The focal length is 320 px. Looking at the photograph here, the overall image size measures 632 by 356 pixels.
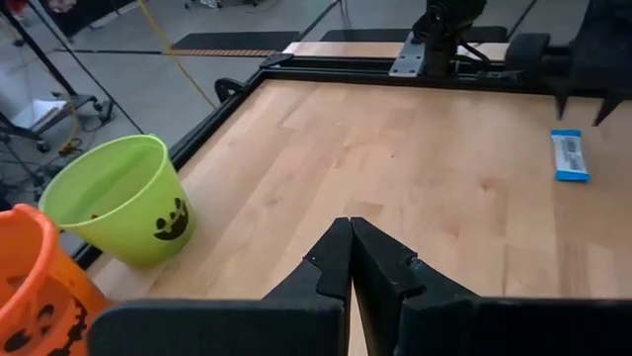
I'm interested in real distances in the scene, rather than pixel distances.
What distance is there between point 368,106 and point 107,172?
419 mm

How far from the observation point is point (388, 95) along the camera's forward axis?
587 millimetres

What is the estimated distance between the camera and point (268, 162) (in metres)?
0.52

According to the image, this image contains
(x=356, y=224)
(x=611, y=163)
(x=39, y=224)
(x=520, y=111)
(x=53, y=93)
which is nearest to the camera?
(x=356, y=224)

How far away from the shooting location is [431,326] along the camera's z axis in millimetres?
45

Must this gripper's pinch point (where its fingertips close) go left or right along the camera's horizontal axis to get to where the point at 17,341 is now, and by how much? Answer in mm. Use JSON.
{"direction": "left", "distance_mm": 254}

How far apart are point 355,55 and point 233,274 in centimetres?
52.7

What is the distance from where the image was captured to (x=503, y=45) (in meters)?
0.63

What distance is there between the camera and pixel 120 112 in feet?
8.91

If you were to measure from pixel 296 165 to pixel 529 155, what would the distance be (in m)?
0.33

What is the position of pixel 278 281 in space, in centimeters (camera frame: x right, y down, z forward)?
(-4.5, 11.4, 36.4)

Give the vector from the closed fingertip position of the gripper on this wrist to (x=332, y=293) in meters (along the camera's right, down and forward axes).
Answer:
(-0.007, 0.002, -0.050)

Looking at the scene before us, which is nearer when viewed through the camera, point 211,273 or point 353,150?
point 211,273

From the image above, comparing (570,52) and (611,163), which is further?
(611,163)

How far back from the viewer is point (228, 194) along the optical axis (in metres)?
0.48

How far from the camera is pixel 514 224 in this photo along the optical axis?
14.13 inches

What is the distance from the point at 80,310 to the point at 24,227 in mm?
103

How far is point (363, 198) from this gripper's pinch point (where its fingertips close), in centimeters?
32.1

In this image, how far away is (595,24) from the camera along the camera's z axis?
1.064 feet

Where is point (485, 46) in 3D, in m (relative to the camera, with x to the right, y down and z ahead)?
(0.333, -0.267, 0.633)

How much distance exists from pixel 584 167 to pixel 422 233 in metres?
0.22

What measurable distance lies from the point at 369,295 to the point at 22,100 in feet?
13.49

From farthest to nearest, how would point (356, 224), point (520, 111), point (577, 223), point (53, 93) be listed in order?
point (53, 93)
point (520, 111)
point (577, 223)
point (356, 224)

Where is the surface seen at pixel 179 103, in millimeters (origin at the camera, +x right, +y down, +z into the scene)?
(-1142, -637, 2618)

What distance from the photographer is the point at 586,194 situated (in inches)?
14.55

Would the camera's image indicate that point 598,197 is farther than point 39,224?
Yes

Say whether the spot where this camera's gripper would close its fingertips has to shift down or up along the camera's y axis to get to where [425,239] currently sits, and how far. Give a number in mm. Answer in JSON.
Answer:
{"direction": "down", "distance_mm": 48}
